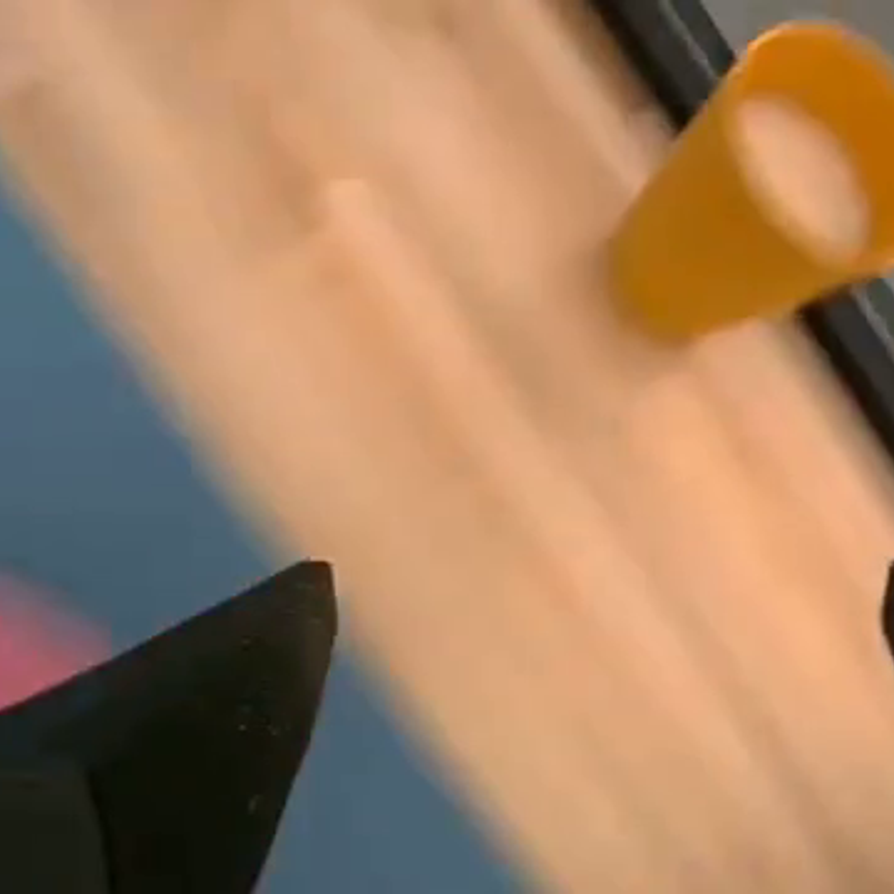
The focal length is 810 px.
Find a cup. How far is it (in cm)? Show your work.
Pixel: (723, 259)
Edge pixels: (686, 131), (874, 274)
Span in the image = sqrt((874 - 686)**2 + (274 - 131)**2) = 236 px
Real span ~ 7.0 cm
Distance from the camera = focal length * real span / span in the image = 810 * 7.0 / 236 = 24.0 cm
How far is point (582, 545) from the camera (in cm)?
28.7
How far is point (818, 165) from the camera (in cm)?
26.0
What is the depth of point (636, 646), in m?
0.287
